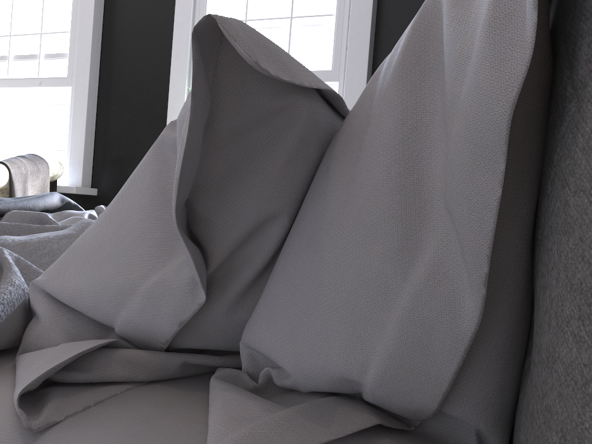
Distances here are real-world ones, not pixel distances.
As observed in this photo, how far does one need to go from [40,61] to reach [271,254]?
19.6ft

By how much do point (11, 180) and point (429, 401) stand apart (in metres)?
4.35

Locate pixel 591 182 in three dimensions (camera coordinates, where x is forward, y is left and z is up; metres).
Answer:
(0.33, -0.17, 0.02)

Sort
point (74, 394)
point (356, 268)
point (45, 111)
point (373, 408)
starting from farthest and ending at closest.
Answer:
point (45, 111) → point (74, 394) → point (373, 408) → point (356, 268)

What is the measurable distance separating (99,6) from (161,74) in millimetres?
988

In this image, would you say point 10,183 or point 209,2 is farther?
point 209,2

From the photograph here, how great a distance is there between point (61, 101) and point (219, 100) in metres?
5.76

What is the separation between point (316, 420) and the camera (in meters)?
0.50

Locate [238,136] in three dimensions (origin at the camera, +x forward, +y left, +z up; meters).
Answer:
(0.60, 0.06, 0.09)

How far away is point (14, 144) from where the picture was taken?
5.94 metres

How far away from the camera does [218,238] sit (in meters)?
0.62

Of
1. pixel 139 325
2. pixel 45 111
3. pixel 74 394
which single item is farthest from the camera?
pixel 45 111

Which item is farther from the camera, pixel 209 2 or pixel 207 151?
pixel 209 2

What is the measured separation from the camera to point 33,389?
558 mm

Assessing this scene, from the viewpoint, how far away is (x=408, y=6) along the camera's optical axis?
14.6 ft

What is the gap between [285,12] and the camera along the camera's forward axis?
4.75 meters

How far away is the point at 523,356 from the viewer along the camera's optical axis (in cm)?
52

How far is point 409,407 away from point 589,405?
0.22 m

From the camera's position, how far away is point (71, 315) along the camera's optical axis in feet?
2.37

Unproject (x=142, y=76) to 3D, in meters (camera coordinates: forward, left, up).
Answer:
(5.38, 1.47, 1.40)

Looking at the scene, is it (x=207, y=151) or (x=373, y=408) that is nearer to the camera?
(x=373, y=408)

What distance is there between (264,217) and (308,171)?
2.8 inches

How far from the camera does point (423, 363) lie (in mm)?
480
